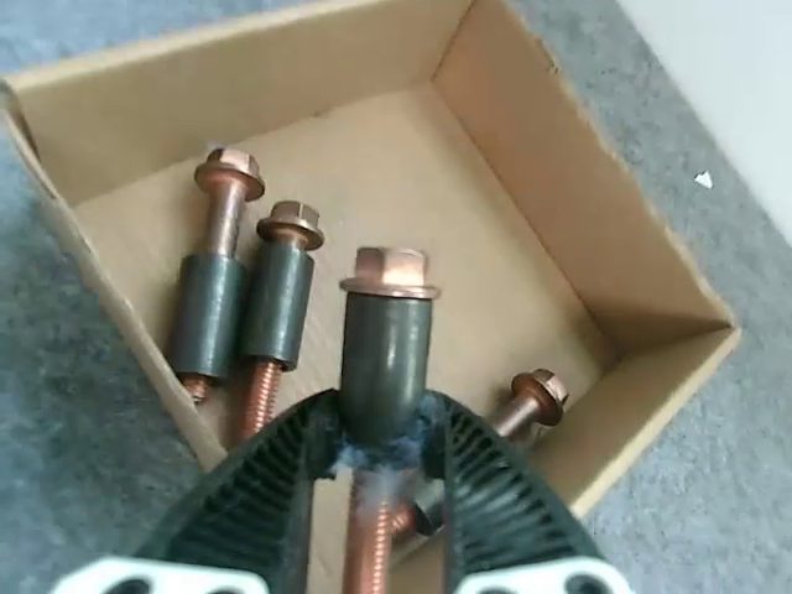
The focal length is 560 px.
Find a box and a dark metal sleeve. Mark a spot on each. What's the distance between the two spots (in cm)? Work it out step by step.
Box: pixel (422, 120), depth: about 22.0 cm
Dark metal sleeve: pixel (204, 328), depth: about 14.5 cm
Gap in the image plane: about 9.7 cm
Depth gap = 22.0 - 14.5 = 7.5 cm
Straight-line distance = sqrt(gap in the image plane^2 + depth gap^2) = sqrt(9.7^2 + 7.5^2) = 12.3 cm
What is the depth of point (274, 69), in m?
0.162
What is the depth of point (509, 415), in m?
0.177
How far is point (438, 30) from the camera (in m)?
0.198
